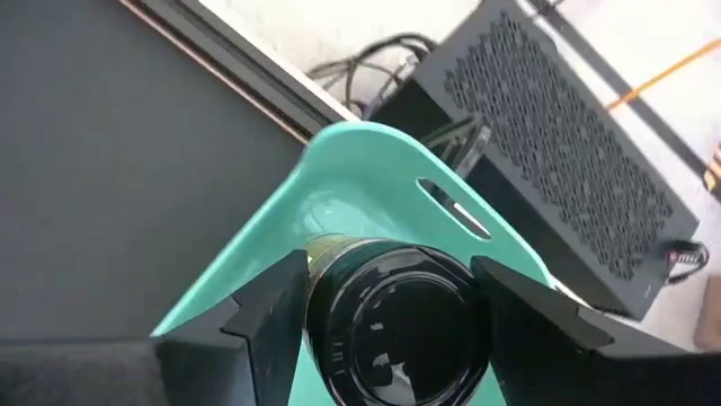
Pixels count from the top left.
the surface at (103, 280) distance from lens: 0.190 metres
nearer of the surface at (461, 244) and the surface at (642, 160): The surface at (461, 244)
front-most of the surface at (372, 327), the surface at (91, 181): The surface at (372, 327)
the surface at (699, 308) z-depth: 1.481 metres
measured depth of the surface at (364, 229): 0.220 metres
